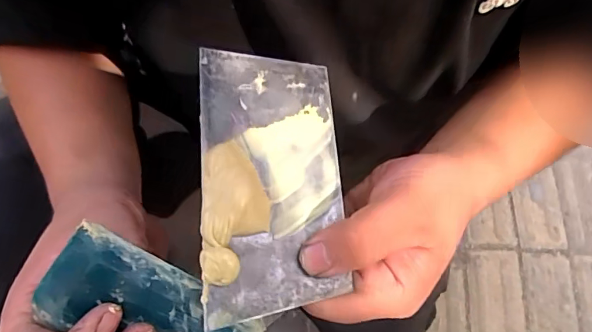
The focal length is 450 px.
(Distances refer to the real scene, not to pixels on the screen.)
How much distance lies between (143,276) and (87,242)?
0.094ft

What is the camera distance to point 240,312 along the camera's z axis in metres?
0.201

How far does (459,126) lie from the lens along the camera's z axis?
318mm

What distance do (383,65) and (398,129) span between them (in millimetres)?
111

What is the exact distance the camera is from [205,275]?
0.197 metres

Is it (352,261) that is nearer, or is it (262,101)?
(352,261)

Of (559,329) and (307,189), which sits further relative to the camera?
(559,329)

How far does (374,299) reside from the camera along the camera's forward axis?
218mm

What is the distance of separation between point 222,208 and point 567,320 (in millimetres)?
856

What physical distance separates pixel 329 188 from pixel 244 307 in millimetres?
77

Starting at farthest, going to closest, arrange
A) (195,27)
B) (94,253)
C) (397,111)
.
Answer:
(397,111)
(195,27)
(94,253)

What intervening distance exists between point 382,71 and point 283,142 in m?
0.128

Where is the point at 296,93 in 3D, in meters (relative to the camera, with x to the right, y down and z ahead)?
(0.000, -0.041, 0.253)

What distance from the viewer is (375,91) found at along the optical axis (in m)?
0.357

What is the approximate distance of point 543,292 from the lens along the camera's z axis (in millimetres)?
821

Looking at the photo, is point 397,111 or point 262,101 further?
point 397,111

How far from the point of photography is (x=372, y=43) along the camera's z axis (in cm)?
29.9

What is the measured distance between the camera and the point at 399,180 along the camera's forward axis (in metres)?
0.224

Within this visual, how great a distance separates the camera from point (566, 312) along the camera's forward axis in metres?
0.823

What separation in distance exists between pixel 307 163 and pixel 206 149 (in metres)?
0.054

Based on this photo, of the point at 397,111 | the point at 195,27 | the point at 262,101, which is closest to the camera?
the point at 262,101

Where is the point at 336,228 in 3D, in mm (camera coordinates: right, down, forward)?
(19, 30, 213)

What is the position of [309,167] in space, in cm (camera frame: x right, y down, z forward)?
(0.8, 0.1, 24.0)
